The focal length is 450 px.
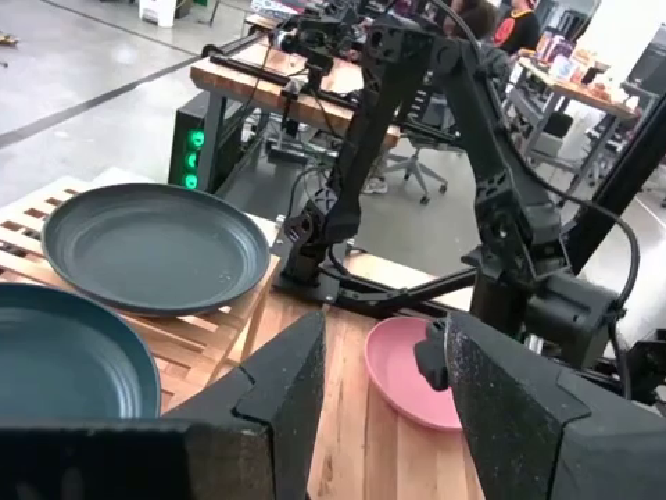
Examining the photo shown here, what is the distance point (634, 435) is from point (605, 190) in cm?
63.2

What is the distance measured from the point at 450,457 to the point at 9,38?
4516 millimetres

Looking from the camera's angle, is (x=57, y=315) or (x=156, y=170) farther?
(x=156, y=170)

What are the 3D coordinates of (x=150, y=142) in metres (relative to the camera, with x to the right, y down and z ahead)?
(-1.196, -0.707, 2.997)

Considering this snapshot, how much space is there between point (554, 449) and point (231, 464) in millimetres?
44

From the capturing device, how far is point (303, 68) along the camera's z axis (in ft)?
6.283

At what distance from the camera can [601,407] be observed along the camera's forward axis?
60 mm

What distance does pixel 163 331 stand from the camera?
373 millimetres

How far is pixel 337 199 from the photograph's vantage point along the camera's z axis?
62.9 centimetres

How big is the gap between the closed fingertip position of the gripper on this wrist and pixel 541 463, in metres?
0.050

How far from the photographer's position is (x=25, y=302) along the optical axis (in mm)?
312

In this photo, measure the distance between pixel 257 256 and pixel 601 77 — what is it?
4.717m

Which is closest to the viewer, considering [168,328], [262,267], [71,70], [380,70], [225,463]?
[225,463]

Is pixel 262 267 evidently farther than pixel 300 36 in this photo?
No

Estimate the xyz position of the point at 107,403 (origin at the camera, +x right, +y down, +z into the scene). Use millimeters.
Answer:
(-141, 96, 285)

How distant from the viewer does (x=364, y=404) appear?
0.586 m

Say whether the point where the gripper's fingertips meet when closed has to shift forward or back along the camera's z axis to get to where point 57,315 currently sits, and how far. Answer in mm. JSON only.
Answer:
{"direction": "forward", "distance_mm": 209}

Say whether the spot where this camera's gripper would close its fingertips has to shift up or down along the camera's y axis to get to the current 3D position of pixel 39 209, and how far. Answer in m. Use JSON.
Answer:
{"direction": "up", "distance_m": 0.061}

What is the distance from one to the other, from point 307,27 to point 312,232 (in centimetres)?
117.4

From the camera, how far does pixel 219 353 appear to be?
37.3 cm

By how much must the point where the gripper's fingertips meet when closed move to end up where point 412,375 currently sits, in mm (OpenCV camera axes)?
(103, 164, 545)

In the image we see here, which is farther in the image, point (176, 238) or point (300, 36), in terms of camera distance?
point (300, 36)

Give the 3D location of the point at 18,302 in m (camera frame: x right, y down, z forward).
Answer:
(-0.213, 0.035, 0.311)

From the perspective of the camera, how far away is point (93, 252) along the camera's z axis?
0.398m

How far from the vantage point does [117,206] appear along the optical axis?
445mm

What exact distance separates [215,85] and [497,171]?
1.448 m

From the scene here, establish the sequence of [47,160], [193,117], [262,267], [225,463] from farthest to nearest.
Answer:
1. [47,160]
2. [193,117]
3. [262,267]
4. [225,463]
